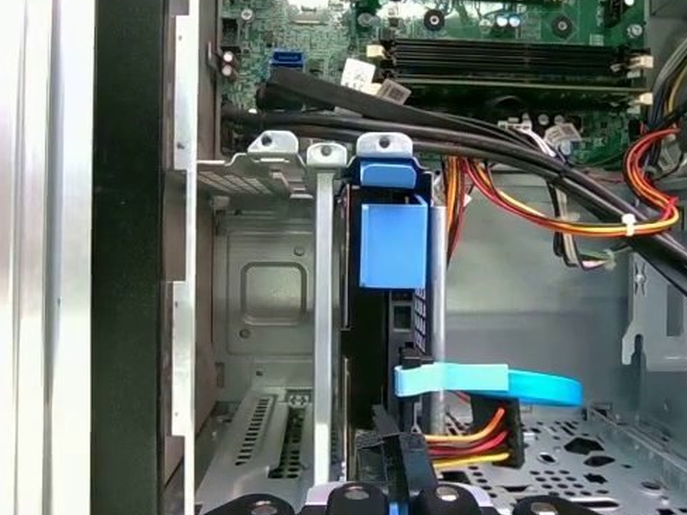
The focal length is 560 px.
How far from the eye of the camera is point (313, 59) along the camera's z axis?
1.005ft

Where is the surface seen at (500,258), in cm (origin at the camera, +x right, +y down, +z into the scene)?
(9.4, 0.0, 33.2)

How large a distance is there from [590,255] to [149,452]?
0.236 metres

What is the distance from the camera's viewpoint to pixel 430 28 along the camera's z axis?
0.307 meters

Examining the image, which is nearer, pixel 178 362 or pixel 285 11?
pixel 178 362

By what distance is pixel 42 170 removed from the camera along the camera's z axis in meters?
0.323

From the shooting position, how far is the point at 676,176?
12.23 inches

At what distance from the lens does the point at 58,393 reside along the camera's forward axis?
1.079 feet

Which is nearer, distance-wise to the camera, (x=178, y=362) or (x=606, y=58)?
(x=178, y=362)

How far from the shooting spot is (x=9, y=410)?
32.8cm

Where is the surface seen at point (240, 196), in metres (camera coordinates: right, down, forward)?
(-0.059, -0.035, 0.319)

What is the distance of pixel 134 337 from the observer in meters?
0.153

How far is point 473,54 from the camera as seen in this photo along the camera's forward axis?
0.305 metres

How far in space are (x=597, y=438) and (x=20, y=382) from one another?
1.070 feet

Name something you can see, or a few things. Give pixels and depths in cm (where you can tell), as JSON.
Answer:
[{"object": "disk", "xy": [383, 328], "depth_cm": 17.7}, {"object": "blue data cable", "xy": [484, 386]}]

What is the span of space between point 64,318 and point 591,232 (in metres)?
0.287

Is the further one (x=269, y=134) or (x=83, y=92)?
(x=83, y=92)

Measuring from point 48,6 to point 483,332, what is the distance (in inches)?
12.56
